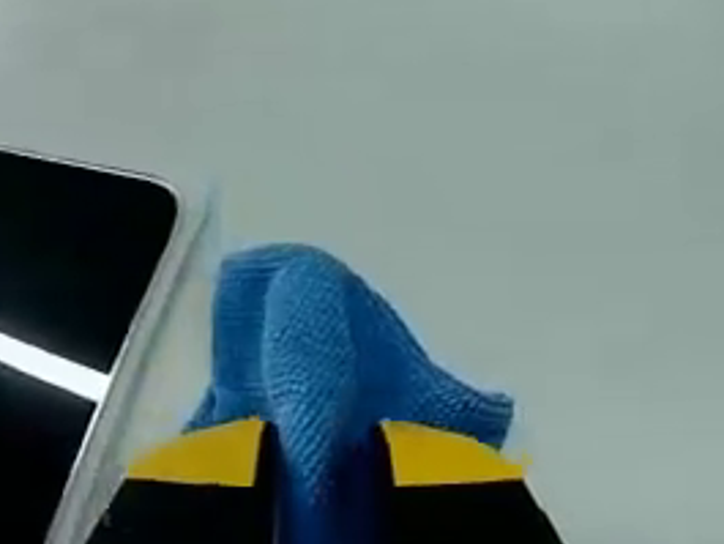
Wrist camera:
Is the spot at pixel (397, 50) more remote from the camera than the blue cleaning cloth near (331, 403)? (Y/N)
Y
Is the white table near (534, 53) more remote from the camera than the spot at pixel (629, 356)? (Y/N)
Y
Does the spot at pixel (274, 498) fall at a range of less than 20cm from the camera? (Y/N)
Y
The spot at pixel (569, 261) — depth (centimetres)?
It's roughly 16.5cm from the lens.
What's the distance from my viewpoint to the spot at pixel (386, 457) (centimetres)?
10.2cm, roughly.
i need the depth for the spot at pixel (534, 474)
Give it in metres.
Depth: 0.135m.
